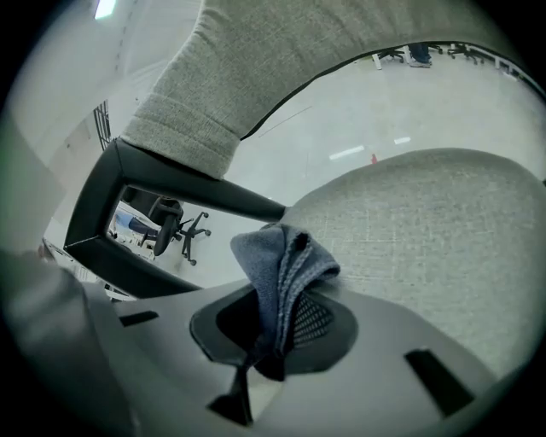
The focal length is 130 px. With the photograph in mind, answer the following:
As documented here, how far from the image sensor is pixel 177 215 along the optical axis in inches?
45.83

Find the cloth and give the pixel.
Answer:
(282, 265)

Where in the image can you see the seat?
[427,221]
